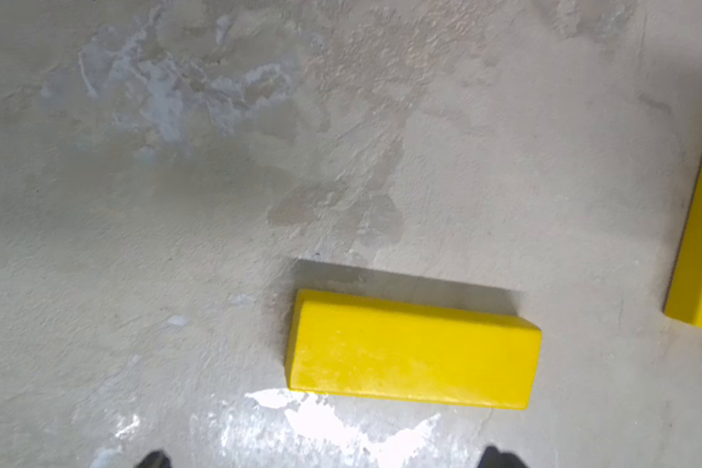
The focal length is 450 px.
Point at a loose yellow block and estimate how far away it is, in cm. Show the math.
Pixel: (414, 350)
Edges: (288, 338), (536, 370)
Apparent size = √((536 − 288)² + (370 − 338)²) = 250 px
True size ≈ 9.2 cm
Depth = focal length × true size ÷ apparent size = 450 × 9.2 ÷ 250 = 16.6 cm
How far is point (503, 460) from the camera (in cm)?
8.8
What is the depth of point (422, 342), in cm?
15.8
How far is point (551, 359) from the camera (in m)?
0.187
